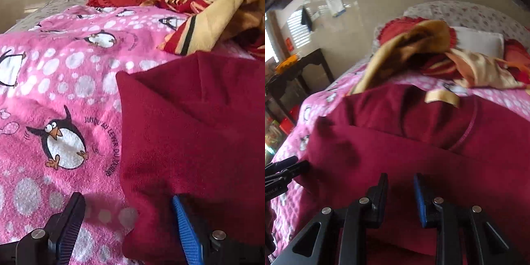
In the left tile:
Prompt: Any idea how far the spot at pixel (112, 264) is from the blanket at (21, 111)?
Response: 14.1 cm

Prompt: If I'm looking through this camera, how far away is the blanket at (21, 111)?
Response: 14.7 cm

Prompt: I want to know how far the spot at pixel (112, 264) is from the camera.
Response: 9.8 cm

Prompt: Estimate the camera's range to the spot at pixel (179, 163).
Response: 12.2 cm

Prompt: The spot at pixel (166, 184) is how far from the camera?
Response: 12.0 cm

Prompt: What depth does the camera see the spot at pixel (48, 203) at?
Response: 10.7 cm

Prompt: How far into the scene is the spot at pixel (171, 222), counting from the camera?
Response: 10.6 cm

